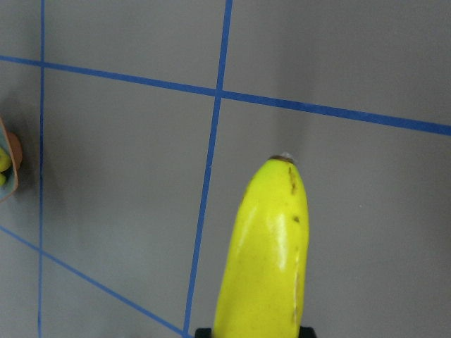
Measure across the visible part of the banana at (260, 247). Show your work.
Actual size ≈ 3.5 cm
Opposite edges: (231, 242), (306, 255)
Size in the image = √((306 − 231)² + (255 − 242)²) = 76 px
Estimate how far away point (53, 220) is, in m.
0.689
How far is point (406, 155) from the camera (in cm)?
35.2
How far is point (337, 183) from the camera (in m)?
0.393
